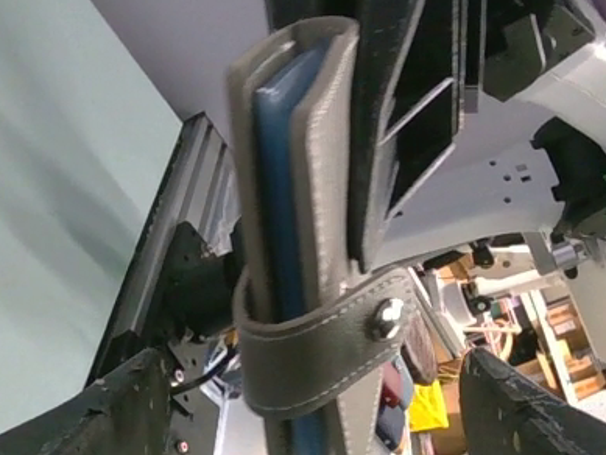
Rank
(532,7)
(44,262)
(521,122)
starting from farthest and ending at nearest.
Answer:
(521,122)
(44,262)
(532,7)

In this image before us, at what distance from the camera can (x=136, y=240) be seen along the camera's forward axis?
592mm

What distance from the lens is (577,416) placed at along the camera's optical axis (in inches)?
3.87

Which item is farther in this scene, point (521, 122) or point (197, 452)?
point (521, 122)

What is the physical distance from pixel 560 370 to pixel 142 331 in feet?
12.419

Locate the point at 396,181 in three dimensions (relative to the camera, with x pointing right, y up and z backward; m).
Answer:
(0.030, 0.014, -0.213)

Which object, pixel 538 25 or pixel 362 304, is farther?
pixel 538 25

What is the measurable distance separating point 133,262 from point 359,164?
436 millimetres

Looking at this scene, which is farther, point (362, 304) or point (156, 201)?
point (156, 201)

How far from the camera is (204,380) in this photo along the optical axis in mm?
572

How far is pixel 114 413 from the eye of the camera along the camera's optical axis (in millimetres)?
105

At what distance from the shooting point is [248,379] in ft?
0.437

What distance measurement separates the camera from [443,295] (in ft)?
5.053

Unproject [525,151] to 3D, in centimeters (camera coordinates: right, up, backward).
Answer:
(17.4, 5.8, -52.2)

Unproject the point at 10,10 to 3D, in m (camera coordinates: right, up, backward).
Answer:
(-0.242, 0.179, -0.572)

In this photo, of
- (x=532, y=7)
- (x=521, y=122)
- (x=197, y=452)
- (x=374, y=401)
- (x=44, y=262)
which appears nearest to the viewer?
(x=374, y=401)

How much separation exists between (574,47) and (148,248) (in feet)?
1.279

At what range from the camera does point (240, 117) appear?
0.121 m

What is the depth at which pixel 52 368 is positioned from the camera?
1.437ft

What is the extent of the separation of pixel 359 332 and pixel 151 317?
0.435 metres

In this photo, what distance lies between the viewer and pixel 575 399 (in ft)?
12.428

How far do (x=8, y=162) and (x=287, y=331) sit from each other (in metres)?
0.422
